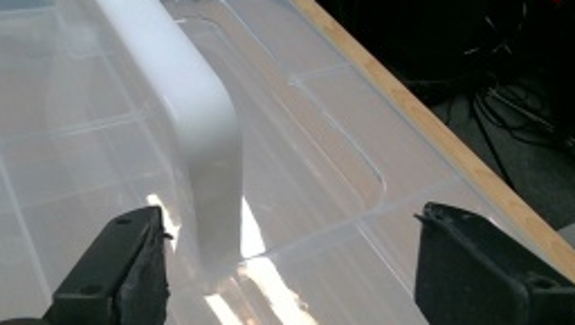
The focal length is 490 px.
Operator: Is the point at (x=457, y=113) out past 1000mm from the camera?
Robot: Yes
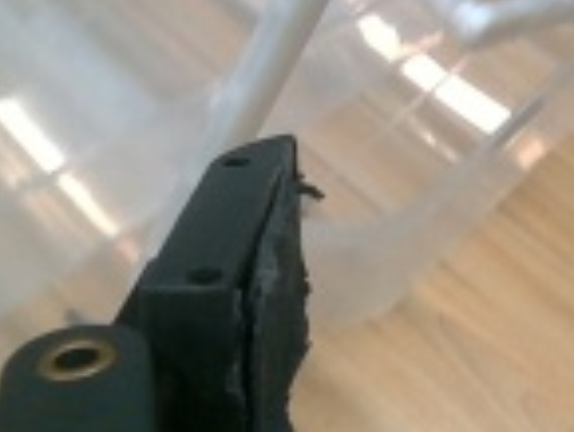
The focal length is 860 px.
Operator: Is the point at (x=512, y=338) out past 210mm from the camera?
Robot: Yes
